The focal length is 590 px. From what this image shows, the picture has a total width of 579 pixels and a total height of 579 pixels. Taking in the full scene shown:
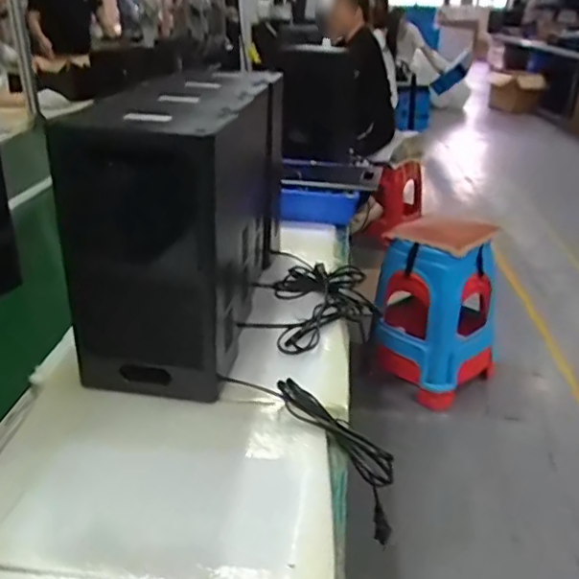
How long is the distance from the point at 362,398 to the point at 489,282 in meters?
0.57

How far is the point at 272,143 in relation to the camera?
1116 millimetres

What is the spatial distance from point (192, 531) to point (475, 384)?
163.2cm

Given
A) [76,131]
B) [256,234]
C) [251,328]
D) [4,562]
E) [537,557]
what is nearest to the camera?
[4,562]

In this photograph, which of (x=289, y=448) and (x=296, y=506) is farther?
(x=289, y=448)

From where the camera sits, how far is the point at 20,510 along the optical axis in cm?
60.3

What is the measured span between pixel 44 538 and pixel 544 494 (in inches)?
55.51

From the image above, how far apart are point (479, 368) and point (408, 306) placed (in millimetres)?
323

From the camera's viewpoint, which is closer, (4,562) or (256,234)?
(4,562)

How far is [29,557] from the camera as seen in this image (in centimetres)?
56.0

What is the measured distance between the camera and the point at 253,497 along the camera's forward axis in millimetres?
637

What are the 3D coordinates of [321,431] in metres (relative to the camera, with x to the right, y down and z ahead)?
(0.040, 0.178, 0.744)

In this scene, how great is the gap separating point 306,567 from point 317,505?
0.253ft

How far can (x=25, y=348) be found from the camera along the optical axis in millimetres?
1086

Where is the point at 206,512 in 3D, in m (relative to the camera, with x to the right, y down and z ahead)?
(-0.085, 0.229, 0.611)

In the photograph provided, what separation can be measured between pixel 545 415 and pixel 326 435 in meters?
1.45

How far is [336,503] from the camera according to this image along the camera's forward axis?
0.64m

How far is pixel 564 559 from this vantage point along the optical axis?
57.49 inches

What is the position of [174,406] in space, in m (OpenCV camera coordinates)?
(-0.150, 0.153, 0.776)

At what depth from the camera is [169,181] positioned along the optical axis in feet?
2.13

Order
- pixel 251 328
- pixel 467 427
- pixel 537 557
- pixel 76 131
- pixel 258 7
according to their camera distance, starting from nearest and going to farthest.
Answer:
pixel 76 131 < pixel 251 328 < pixel 537 557 < pixel 467 427 < pixel 258 7

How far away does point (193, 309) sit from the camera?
2.417ft
